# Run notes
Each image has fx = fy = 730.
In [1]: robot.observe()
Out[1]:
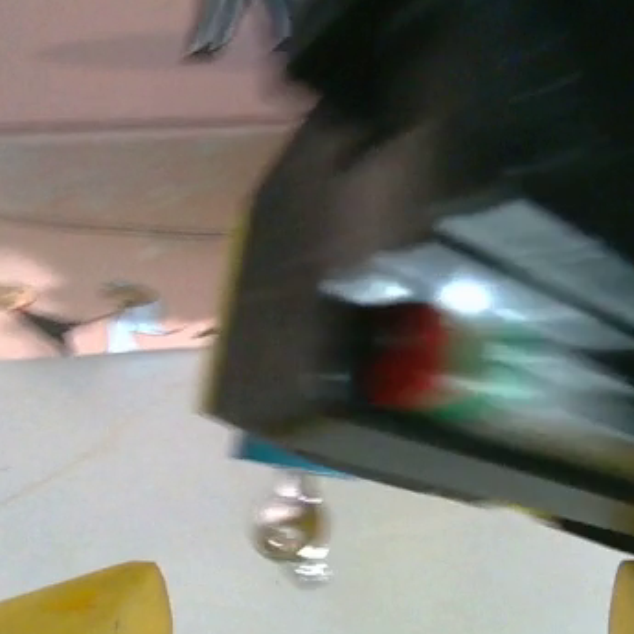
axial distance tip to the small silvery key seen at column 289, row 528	7 centimetres
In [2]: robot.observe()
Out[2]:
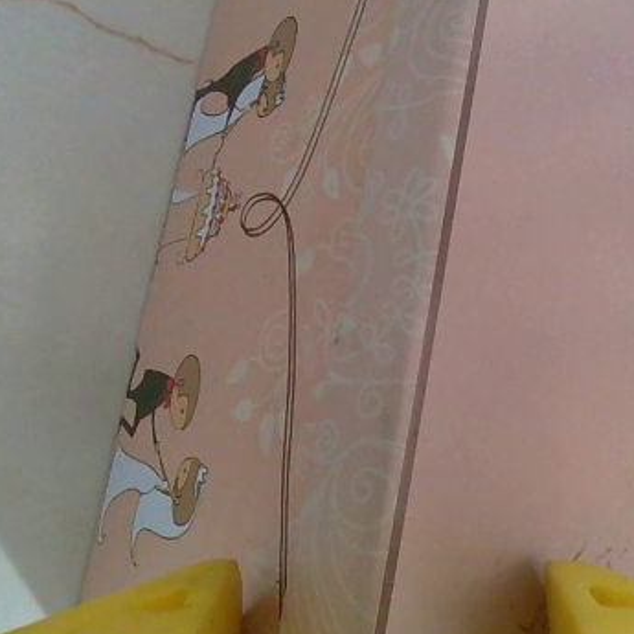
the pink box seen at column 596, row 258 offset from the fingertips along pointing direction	3 centimetres
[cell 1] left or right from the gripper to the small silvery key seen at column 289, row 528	left
